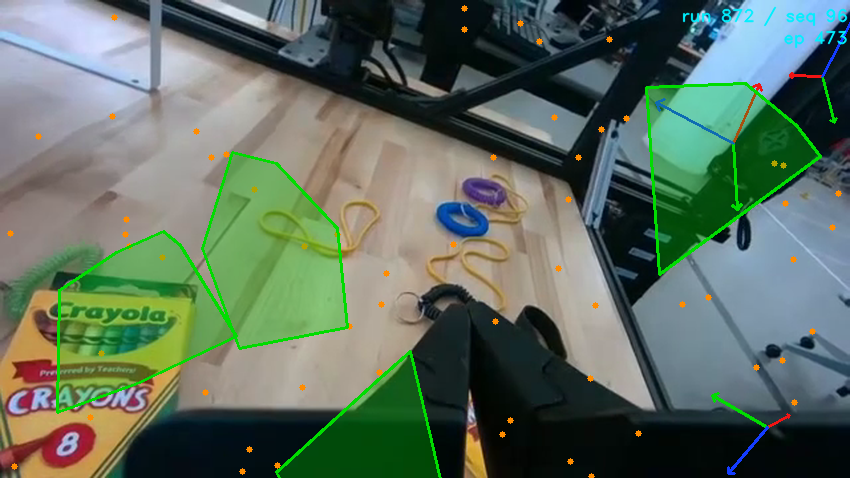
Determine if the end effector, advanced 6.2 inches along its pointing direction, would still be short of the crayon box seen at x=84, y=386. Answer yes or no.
No

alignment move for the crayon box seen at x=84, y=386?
Left by 6.7 inches, down by 2.9 inches

